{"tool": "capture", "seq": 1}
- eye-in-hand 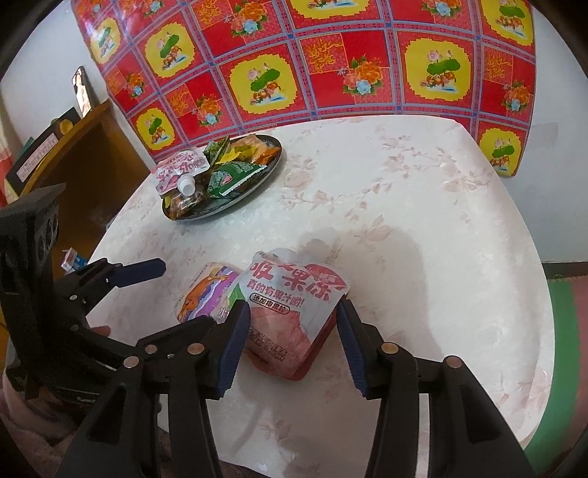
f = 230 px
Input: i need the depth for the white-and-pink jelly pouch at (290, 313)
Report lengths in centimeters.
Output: around 11.7 cm
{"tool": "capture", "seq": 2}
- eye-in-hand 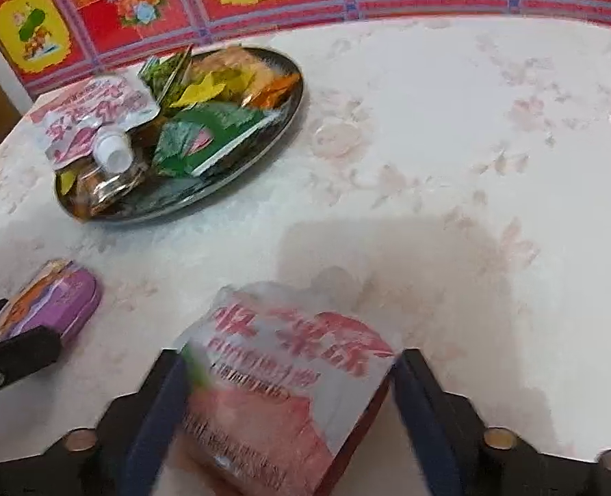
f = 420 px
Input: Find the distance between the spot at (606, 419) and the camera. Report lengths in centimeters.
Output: around 10.8 cm
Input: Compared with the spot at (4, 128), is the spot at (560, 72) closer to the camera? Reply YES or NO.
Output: YES
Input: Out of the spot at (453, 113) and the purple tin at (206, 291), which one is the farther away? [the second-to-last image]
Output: the spot at (453, 113)
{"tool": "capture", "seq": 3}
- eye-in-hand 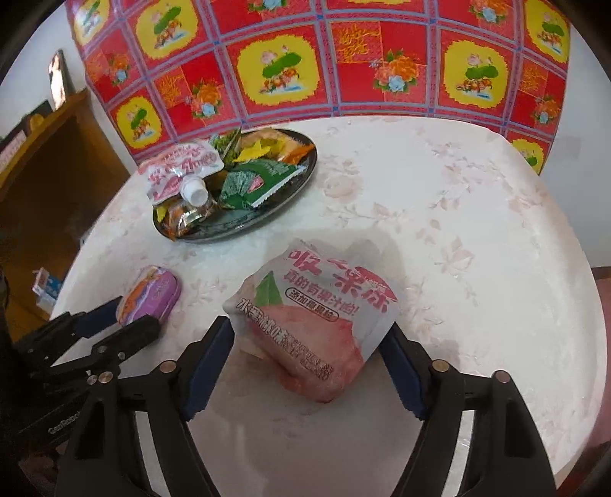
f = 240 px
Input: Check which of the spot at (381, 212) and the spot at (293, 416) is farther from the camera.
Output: the spot at (381, 212)
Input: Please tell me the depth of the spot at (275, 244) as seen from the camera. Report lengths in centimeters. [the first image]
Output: around 19.2 cm
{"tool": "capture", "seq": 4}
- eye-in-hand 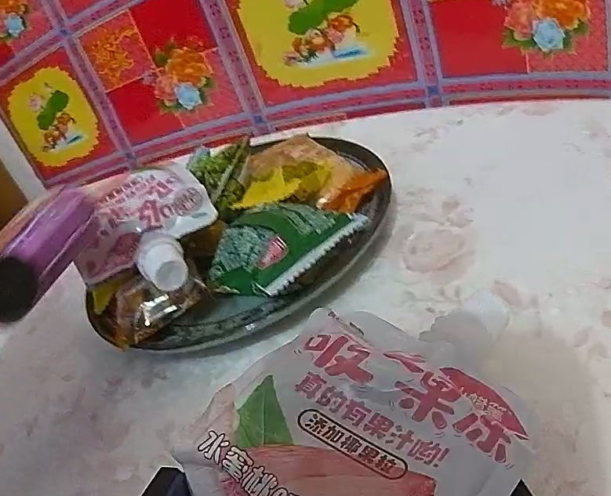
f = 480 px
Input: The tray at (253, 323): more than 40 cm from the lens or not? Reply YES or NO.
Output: NO
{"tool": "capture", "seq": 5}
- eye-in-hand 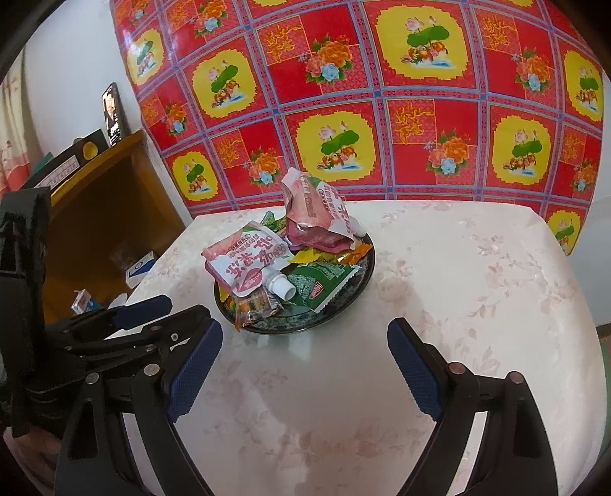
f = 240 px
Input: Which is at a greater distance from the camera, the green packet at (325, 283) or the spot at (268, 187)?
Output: the spot at (268, 187)
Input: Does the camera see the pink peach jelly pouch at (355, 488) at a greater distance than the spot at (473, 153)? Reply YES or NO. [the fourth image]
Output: NO
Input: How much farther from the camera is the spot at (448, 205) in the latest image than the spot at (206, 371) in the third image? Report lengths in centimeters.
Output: 19.6 cm
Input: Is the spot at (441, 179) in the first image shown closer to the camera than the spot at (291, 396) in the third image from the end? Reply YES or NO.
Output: NO
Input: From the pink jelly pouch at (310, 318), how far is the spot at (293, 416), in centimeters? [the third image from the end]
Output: around 5.6 cm
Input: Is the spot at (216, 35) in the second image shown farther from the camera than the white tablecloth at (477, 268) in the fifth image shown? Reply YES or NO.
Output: YES
